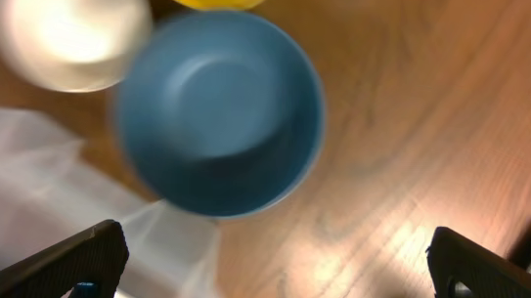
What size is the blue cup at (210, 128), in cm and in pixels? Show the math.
True size ≈ 17.2 cm
Opposite edges: (161, 195), (284, 32)
Size in the image = √((284 - 161)² + (195 - 32)²) = 204 px
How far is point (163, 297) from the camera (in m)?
0.333
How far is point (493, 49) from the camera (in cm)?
31.4
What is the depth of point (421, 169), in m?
0.324
